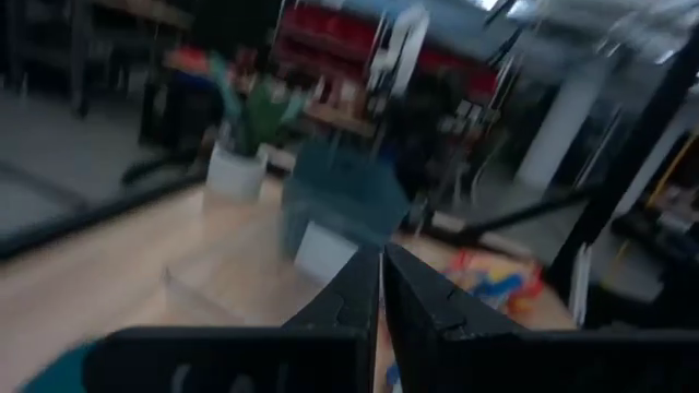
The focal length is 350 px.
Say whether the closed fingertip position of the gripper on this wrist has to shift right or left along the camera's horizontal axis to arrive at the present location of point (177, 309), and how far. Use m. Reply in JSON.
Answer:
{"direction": "left", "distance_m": 0.188}

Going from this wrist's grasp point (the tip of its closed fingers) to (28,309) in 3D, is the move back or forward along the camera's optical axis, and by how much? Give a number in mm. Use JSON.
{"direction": "forward", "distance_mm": 190}

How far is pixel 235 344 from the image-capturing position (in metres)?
0.034

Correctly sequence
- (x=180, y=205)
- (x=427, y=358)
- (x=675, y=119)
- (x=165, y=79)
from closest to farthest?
(x=427, y=358), (x=180, y=205), (x=675, y=119), (x=165, y=79)

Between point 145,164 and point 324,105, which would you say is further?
point 324,105

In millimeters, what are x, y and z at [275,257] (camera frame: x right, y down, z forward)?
(-108, 81, 501)

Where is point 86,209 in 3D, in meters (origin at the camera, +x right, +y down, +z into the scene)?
(-0.324, 0.011, 0.427)

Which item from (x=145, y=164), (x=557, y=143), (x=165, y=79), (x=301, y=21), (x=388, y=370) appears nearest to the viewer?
(x=388, y=370)

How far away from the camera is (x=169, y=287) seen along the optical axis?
1.246 ft

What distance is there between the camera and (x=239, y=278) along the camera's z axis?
432 mm

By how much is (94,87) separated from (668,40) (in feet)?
19.981

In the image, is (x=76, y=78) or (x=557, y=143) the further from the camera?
(x=557, y=143)

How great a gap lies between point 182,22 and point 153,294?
392.6 cm

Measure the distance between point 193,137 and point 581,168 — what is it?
175.72 inches

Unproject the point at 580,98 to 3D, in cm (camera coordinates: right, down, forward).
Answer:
(272.8, -121.3, 418.7)

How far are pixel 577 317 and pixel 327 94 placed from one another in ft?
8.868

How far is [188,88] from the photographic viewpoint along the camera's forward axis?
2.714 meters

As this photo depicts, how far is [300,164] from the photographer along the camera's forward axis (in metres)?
0.683

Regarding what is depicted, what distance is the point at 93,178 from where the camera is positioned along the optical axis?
2110 millimetres

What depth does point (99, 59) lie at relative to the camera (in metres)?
3.179

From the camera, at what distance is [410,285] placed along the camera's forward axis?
75 millimetres

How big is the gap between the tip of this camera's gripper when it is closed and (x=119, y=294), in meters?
0.348

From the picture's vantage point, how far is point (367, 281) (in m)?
0.077

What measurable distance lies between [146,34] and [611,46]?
494.5 centimetres

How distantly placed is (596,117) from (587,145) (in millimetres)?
349

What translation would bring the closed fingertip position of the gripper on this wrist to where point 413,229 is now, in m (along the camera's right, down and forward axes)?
(0.119, 0.044, 0.642)

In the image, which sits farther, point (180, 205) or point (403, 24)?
point (403, 24)
